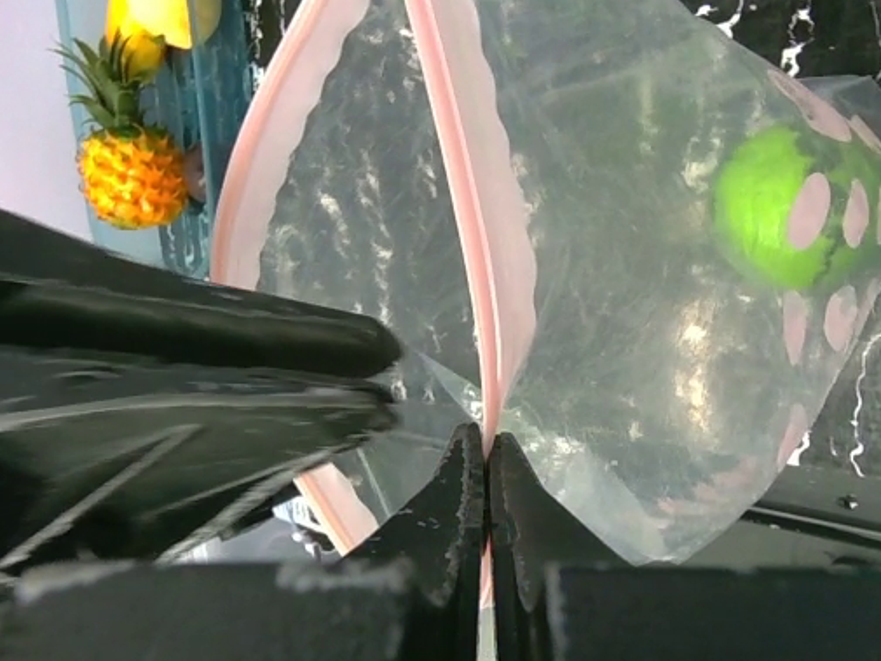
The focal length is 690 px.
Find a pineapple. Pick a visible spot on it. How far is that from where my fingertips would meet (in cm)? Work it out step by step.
Where the fingertips would meet: pixel (487, 438), depth ≈ 14.9 cm
Pineapple: pixel (129, 163), depth ≈ 66.7 cm
Forward = object depth − fingertip depth = 66.7 − 14.9 = 51.8 cm
Right of the fingertips ≈ -35.8 cm
Down from the fingertips ≈ -20.3 cm
Total distance = √(forward² + right² + down²) = √(51.8² + (-35.8)² + (-20.3)²) = 66.2 cm
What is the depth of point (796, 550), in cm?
42.8
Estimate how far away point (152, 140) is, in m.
0.681
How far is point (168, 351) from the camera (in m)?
0.137
